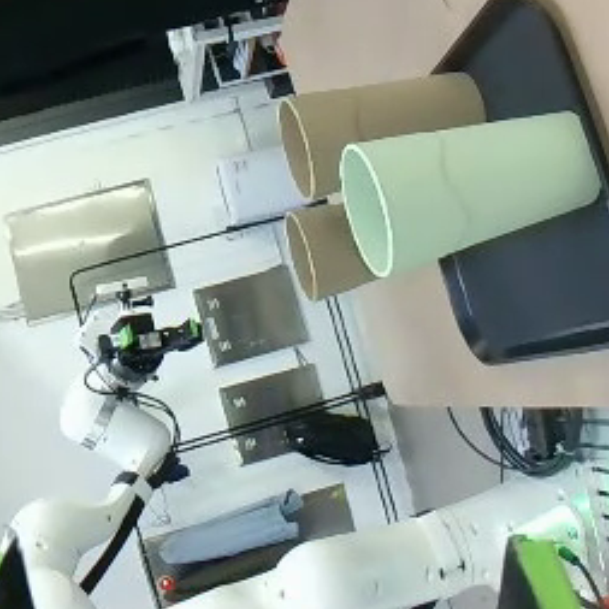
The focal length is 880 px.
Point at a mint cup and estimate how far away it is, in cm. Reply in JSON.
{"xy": [432, 193], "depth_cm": 51.1}
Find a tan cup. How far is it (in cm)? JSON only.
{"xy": [326, 121], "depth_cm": 65.4}
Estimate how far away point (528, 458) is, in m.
1.050
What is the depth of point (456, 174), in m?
0.516
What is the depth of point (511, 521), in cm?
100.6
